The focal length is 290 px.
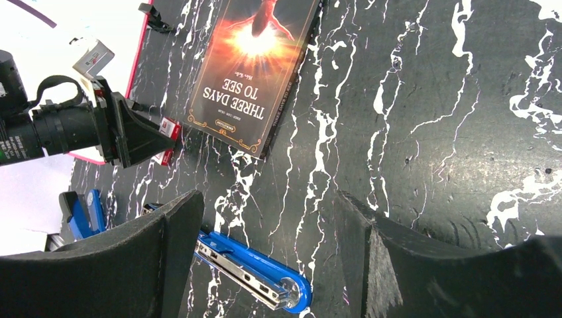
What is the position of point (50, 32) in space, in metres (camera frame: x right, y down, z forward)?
(-0.390, -0.217, 0.478)

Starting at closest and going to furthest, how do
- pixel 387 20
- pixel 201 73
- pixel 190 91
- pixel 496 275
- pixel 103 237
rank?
pixel 496 275 < pixel 103 237 < pixel 387 20 < pixel 201 73 < pixel 190 91

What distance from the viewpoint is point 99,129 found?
32.7 centimetres

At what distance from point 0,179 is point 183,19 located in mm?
572

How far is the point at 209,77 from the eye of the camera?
38.5 cm

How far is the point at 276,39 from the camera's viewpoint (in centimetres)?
33.3

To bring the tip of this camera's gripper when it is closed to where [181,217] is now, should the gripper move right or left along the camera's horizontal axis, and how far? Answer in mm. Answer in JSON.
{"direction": "left", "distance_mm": 33}

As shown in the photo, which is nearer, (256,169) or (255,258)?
(255,258)

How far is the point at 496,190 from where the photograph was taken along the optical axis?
0.650 feet

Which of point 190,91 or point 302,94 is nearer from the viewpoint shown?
point 302,94

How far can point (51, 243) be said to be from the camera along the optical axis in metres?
0.74

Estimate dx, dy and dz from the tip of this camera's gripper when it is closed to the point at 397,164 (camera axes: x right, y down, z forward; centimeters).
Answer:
(10.5, -1.5, 9.2)

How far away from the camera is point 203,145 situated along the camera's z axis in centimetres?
40.5

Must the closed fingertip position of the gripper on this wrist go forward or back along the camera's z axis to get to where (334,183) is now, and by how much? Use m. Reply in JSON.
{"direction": "forward", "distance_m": 0.126}

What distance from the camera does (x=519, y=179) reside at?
192mm

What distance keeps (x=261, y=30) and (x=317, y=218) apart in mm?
232

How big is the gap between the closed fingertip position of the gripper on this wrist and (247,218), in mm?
195

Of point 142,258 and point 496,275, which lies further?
point 142,258

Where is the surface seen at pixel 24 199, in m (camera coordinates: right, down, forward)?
(-0.618, 0.091, 0.682)

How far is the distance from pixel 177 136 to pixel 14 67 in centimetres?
20.1

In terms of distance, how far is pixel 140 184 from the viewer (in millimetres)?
496

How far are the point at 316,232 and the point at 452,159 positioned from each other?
0.440ft

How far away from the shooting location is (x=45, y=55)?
48.2 centimetres

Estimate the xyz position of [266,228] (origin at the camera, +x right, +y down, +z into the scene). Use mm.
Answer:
(-16, 74, 317)

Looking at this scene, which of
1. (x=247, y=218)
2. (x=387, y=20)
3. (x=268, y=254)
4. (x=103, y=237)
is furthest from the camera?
(x=247, y=218)

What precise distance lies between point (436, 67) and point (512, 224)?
0.425 feet
